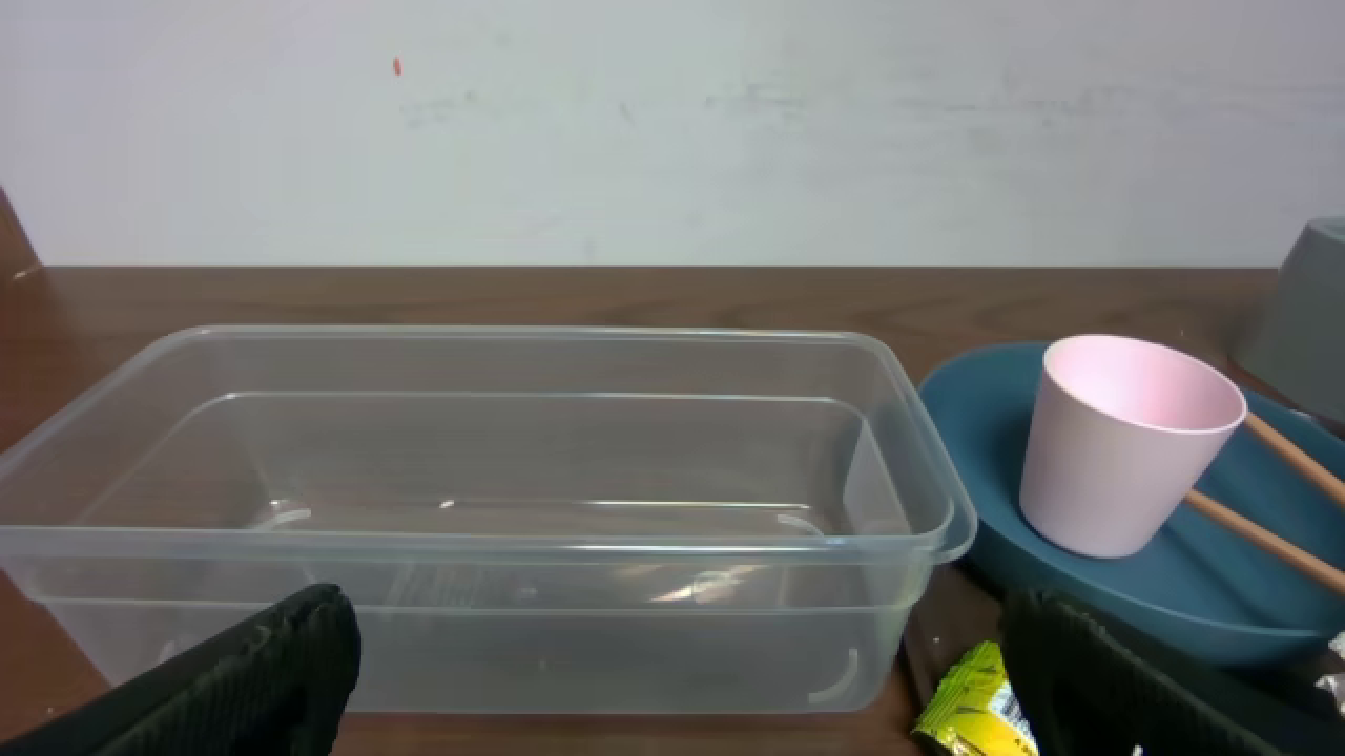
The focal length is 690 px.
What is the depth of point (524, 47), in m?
0.51
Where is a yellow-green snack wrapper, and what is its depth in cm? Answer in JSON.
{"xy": [974, 721], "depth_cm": 22.5}
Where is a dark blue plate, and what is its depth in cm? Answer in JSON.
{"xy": [1203, 589], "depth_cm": 30.0}
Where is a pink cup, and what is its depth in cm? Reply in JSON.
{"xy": [1100, 479], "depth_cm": 28.3}
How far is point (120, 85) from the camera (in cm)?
51.7
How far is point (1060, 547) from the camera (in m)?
0.32
